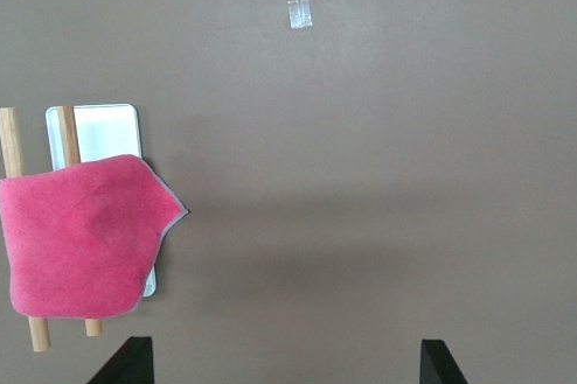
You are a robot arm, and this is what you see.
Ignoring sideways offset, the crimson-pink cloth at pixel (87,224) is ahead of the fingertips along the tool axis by 28.4 cm.
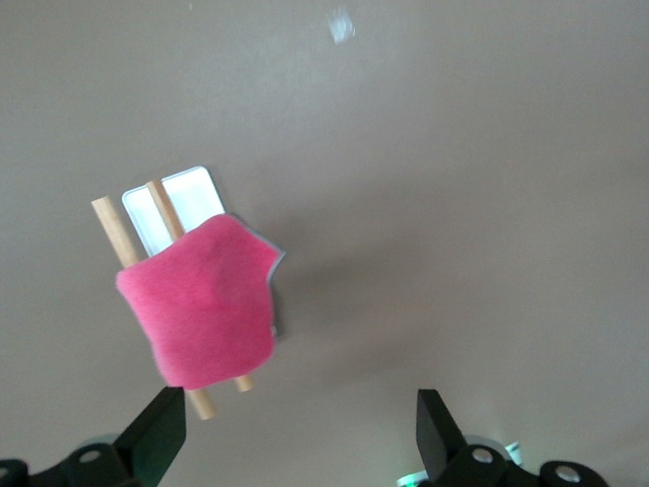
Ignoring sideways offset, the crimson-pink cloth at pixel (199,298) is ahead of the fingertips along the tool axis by 21.7 cm.
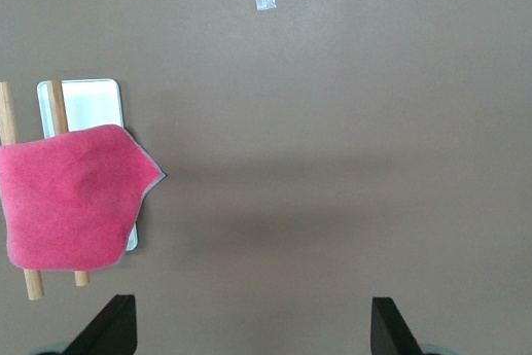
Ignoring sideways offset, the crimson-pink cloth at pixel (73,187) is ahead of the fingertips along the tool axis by 27.7 cm.
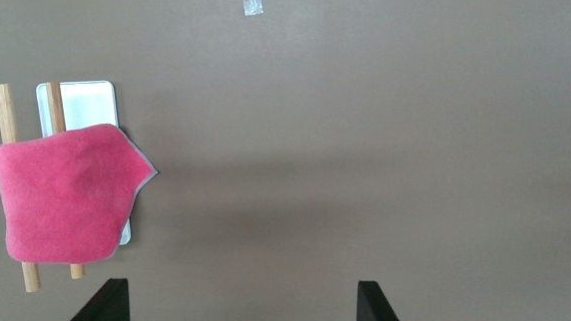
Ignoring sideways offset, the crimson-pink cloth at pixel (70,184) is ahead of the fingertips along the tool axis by 28.4 cm.
